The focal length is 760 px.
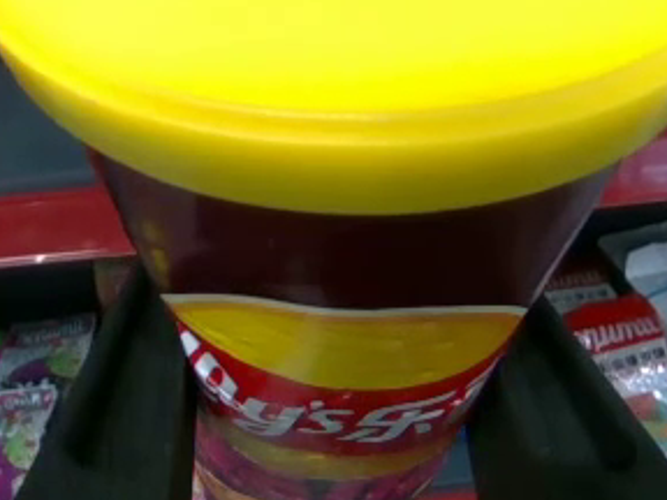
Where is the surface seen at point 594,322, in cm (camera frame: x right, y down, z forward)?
(26.0, 7.5, 78.7)

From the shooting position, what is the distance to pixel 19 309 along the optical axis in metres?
0.872

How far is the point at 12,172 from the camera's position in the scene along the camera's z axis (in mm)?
404

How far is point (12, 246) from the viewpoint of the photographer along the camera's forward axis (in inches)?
15.44

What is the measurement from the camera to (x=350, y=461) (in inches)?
3.59

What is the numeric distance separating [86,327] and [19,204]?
0.473m

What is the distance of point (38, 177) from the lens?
0.399m

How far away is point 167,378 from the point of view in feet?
0.280

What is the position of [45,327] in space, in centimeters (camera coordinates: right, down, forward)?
(-33.4, 9.0, 84.5)

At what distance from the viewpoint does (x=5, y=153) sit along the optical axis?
1.363 ft

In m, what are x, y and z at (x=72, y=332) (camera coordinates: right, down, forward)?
(-0.297, 0.094, 0.833)

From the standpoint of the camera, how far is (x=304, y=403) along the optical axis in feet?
0.260

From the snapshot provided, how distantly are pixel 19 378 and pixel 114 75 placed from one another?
816mm

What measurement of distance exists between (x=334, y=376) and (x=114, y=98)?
0.036m

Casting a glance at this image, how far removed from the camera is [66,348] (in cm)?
81.8
